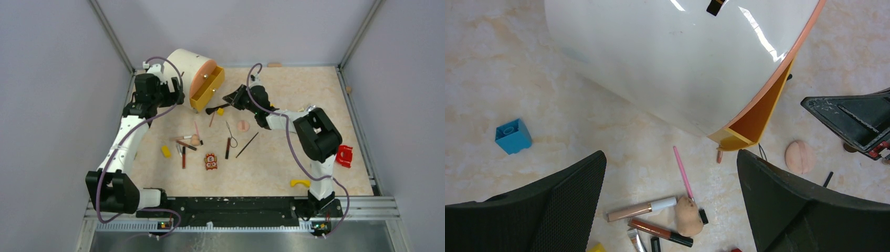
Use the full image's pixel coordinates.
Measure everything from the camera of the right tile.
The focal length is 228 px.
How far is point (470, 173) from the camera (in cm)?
30.5
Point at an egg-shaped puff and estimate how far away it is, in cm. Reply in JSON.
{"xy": [688, 216], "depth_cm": 32.8}
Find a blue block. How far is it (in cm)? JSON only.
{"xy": [513, 136], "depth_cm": 29.5}
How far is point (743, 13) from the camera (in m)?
0.139
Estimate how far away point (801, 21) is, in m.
0.141
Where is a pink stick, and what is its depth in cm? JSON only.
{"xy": [683, 174], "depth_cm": 36.4}
